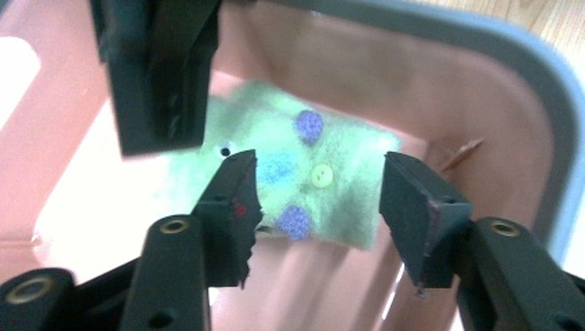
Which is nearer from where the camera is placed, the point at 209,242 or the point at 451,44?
the point at 209,242

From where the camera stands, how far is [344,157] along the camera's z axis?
139 millimetres

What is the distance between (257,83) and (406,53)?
8.0cm

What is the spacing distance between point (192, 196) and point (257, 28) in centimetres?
8.9

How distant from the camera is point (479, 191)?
12.5 cm

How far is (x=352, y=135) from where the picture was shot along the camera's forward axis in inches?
5.54

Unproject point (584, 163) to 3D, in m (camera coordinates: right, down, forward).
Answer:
(0.077, -0.001, 0.079)

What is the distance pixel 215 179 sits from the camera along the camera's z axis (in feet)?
0.27

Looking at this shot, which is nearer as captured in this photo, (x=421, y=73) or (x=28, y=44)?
(x=421, y=73)

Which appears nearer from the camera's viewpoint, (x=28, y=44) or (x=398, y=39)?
(x=398, y=39)

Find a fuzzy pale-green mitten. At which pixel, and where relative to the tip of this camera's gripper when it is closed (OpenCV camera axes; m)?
(304,179), offset (-0.004, -0.001, 0.028)

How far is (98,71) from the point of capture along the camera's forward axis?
216 millimetres

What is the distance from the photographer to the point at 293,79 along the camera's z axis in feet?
0.58

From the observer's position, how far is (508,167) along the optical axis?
0.356 feet

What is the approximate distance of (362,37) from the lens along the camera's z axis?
12.0 centimetres

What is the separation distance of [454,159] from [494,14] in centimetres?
10.9

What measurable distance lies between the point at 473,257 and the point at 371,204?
6.9 cm

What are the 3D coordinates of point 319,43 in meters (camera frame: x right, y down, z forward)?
(0.012, -0.056, 0.136)
